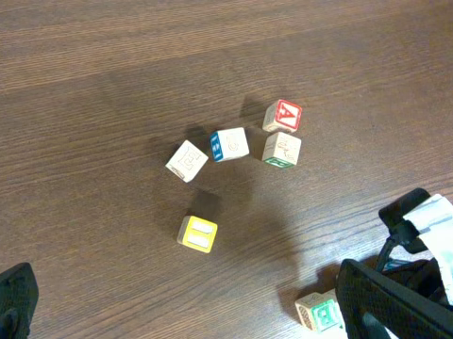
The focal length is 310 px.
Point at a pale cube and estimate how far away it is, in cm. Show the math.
Pixel: (189, 159)
Edge pixels: (177, 174), (197, 148)
Apparent span = √((197 - 177)² + (174 - 148)²) = 33 px
Physical span ≈ 3.4 cm
Distance from the camera = focal length · physical span / apparent span = 310 · 3.4 / 33 = 31.9 cm
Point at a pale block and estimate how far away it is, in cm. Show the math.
Pixel: (283, 113)
Edge pixels: (266, 113), (299, 121)
Apparent span = √((299 - 266)² + (121 - 113)²) = 34 px
Physical span ≈ 3.9 cm
Distance from the camera = focal length · physical span / apparent span = 310 · 3.9 / 34 = 35.6 cm
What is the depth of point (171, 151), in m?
0.35
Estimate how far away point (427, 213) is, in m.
0.22
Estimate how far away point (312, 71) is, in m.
0.41
